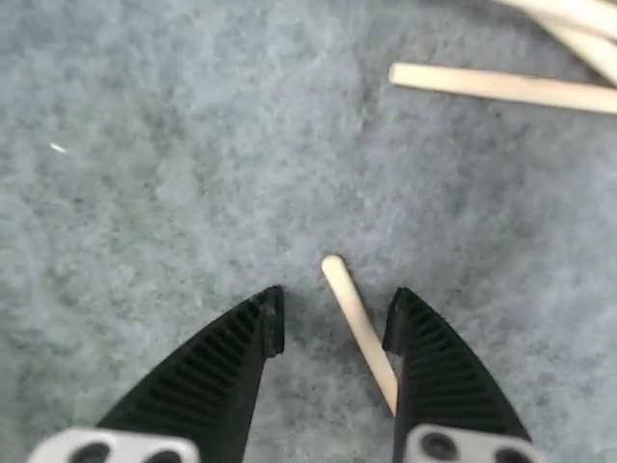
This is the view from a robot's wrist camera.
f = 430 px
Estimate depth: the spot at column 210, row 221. From the lens, the spot at column 210, row 221 is about 10.7 centimetres away.
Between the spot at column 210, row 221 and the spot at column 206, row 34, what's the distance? Measured in 3D, the distance from the spot at column 210, row 221 to the spot at column 206, row 34 is 4.2 centimetres.
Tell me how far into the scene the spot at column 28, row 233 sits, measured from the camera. Seen from the camera, the spot at column 28, row 233 lies at a depth of 10.3 centimetres.
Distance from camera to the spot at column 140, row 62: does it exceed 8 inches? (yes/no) no
